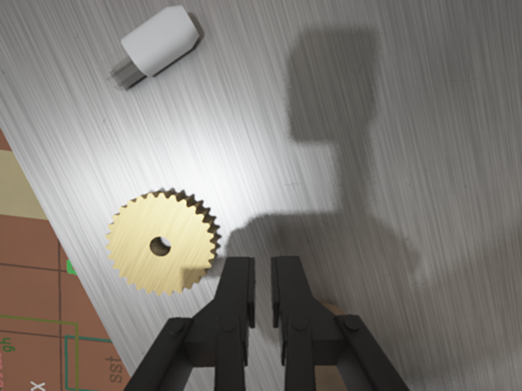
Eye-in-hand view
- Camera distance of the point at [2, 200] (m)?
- roughly 0.123 meters
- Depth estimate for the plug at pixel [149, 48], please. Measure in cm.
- roughly 9.8 centimeters
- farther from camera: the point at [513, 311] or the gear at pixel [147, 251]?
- the point at [513, 311]
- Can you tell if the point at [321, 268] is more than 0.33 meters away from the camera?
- no
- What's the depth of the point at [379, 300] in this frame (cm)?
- roughly 13.5 centimeters
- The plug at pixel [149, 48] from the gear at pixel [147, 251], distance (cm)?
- roughly 9.3 centimeters
